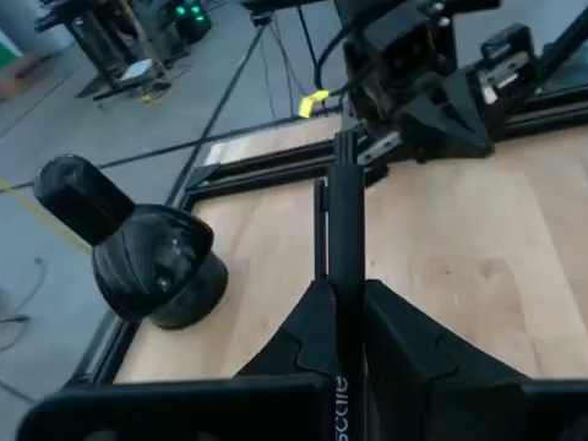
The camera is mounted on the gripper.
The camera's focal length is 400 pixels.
Question: Distance of the surface at (555, 165) relative to the surface at (412, 252)? [m] Leave out the unit.
Answer: 0.21

Question: How far back from the lens is the surface at (276, 52)? [m] Leave out the unit.
Answer: 3.60

Question: How far back from the lens is the surface at (37, 234)? [m] Leave out the unit.
Answer: 2.94

Question: How far off is the surface at (555, 165) from whoever took this picture? [m] Leave out the unit.
Answer: 0.48

Question: Depth of the surface at (412, 252) from the viewer? [m] Leave out the unit.
Answer: 0.47

